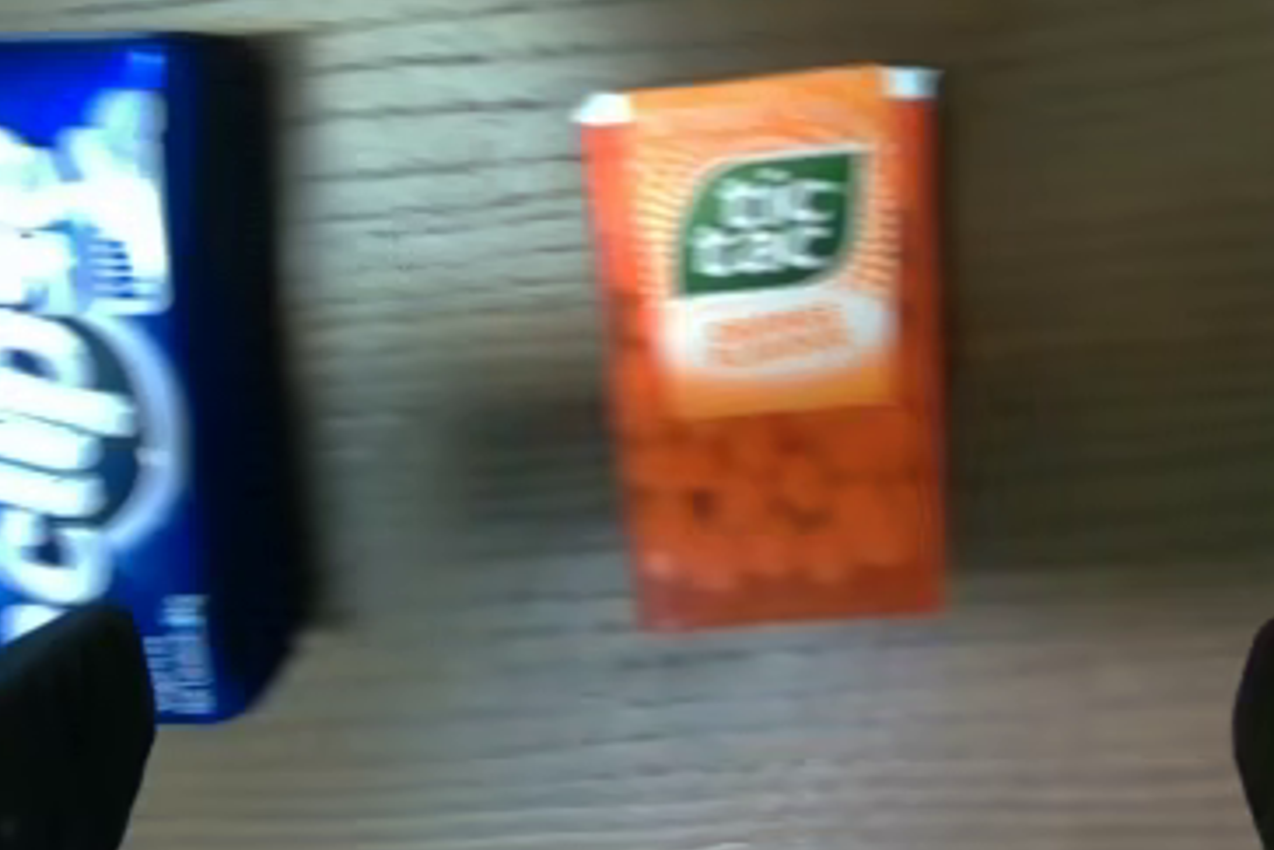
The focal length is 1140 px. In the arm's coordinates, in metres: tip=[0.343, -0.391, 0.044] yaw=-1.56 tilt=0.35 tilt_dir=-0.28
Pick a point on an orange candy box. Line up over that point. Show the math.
Orange candy box: pixel (771, 393)
Spot straight below the gripper: (658, 538)
Gap right in the picture ≈ 0.013 m
Gap up in the picture ≈ 0.018 m
Picture right, in the arm's axes = (cos(yaw), sin(yaw)) = (cos(-1.56), sin(-1.56)) = (0.011, -1.000)
Picture up, in the arm's axes = (-sin(yaw), cos(yaw)) = (1.000, 0.011)
Move = gap right × picture right + gap up × picture up = 0.013 × (0.011, -1.000) + 0.018 × (1.000, 0.011) = (0.018, -0.013) m
New position = tip + move = (0.343, -0.391) + (0.018, -0.013) = (0.361, -0.404) m
Distance to move = √(0.018² + (-0.013)²) = 0.022 m
Lined up before moving (within 0.02 m)? 0.022 ≥ 0.02, so no
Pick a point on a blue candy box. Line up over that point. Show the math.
Blue candy box: pixel (64, 411)
Spot straight below the gripper: (658, 538)
Gap right in the picture ≈ -0.064 m
Gap up in the picture ≈ 0.018 m
Picture right, in the arm's axes = (cos(yaw), sin(yaw)) = (cos(-1.56), sin(-1.56)) = (0.011, -1.000)
Picture up, in the arm's axes = (-sin(yaw), cos(yaw)) = (1.000, 0.011)
Move = gap right × picture right + gap up × picture up = -0.064 × (0.011, -1.000) + 0.018 × (1.000, 0.011) = (0.017, 0.064) m
New position = tip + move = (0.343, -0.391) + (0.017, 0.064) = (0.360, -0.327) m
Distance to move = √(0.017² + 0.064²) = 0.066 m
Lined up before moving (within 0.02 m)? 0.066 ≥ 0.02, so no
